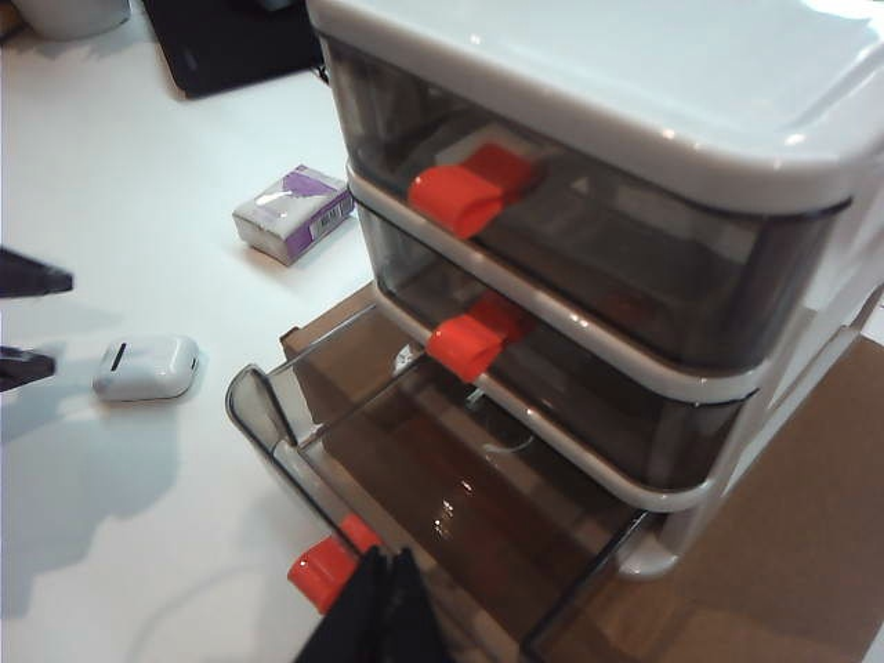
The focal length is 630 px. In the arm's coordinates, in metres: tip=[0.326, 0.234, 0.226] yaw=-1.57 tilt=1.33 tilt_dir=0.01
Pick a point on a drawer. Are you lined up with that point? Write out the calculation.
Drawer: at (622, 207)
Spot straight below the gripper: below the image
Gap right in the image ≈ 0.040 m
Gap up in the image ≈ 0.059 m
Image right, in the arm's axes = (cos(yaw), sin(yaw)) = (cos(-1.57), sin(-1.57)) = (0.001, -1.000)
Image up, in the arm's axes = (-sin(yaw), cos(yaw)) = (1.000, 0.001)
Move = gap right × image right + gap up × image up = 0.040 × (0.001, -1.000) + 0.059 × (1.000, 0.001) = (0.059, -0.040) m
New position = tip + move = (0.326, 0.234) + (0.059, -0.040) = (0.385, 0.194) m
Length of the move = √(0.059² + (-0.040)²) = 0.071 m
Lined up (within 0.02 m)? 0.071 ≥ 0.02, so no
